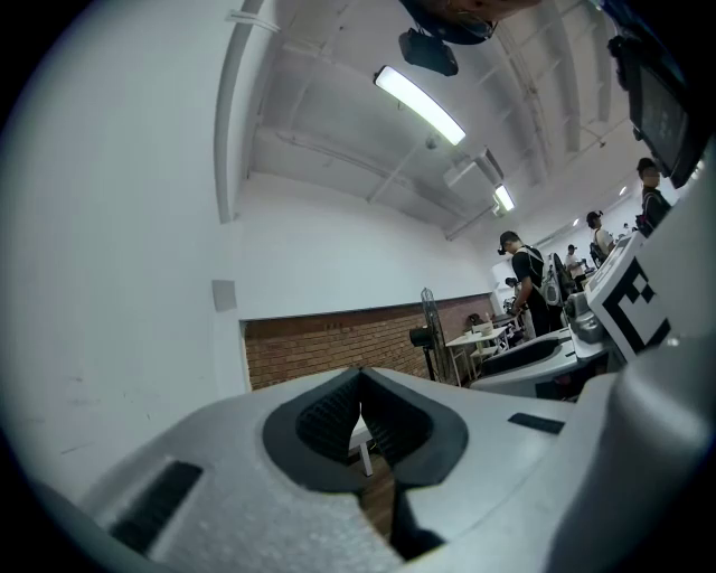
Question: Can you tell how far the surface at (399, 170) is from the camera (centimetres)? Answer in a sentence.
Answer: Seen from the camera, the surface at (399, 170) lies at a depth of 219 centimeters.

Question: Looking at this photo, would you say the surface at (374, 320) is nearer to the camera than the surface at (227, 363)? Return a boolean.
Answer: False

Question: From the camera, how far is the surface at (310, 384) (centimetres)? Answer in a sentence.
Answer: The depth of the surface at (310, 384) is 8 centimeters.

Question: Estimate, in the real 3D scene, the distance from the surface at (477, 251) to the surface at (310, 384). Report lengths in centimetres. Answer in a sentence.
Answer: The straight-line distance between the surface at (477, 251) and the surface at (310, 384) is 604 centimeters.

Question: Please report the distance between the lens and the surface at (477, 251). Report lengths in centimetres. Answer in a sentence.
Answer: In camera coordinates, the surface at (477, 251) has a depth of 467 centimeters.

